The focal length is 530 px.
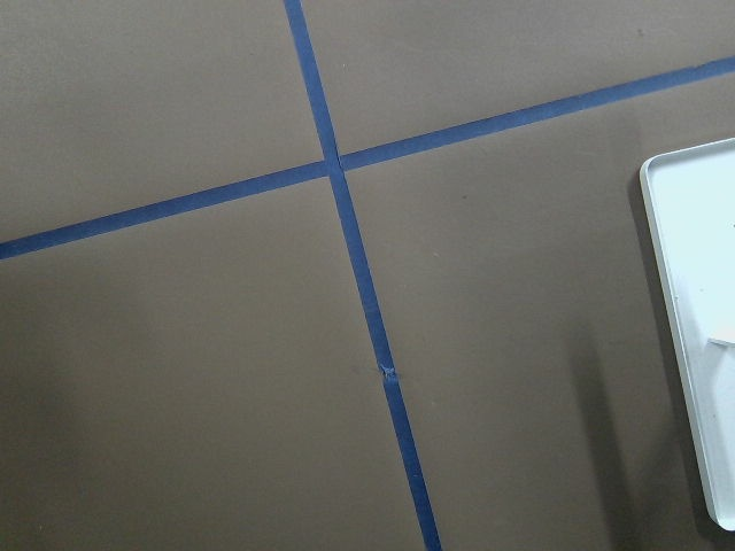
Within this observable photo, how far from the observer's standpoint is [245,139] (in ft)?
1.088

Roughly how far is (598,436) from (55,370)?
1.138 ft

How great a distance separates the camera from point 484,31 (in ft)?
1.085

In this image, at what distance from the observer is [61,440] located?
33.7cm

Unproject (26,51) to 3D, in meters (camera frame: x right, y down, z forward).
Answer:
(-0.211, -0.141, 0.328)

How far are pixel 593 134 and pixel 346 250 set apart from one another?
0.560 feet

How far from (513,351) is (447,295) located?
5.5cm

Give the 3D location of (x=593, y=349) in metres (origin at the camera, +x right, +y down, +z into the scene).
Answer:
(0.143, 0.045, 0.339)

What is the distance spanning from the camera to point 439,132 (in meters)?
0.333

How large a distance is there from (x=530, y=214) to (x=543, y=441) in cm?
14.5

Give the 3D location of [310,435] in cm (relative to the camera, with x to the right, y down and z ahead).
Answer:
(-3.6, 10.0, 33.9)

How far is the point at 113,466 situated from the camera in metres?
0.338

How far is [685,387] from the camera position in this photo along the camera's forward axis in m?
0.338

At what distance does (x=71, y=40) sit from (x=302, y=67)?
5.64 inches

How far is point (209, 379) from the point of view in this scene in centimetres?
33.7

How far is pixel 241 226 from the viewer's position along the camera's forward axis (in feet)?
1.095

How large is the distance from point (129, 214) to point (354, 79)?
6.41 inches

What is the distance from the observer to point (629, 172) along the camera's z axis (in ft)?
1.100
